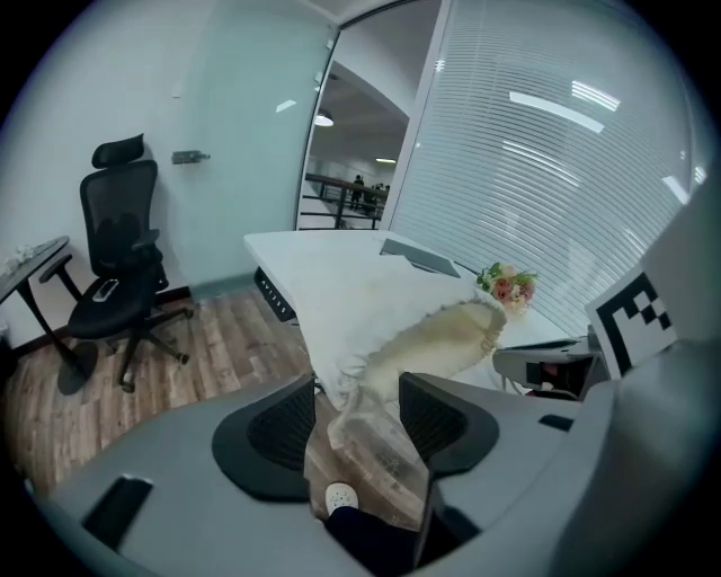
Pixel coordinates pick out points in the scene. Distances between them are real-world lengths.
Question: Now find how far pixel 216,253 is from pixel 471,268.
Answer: About 1563 millimeters.

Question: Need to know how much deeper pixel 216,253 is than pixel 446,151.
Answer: About 537 millimeters.

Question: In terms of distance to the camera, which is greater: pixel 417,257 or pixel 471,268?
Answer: Pixel 471,268.

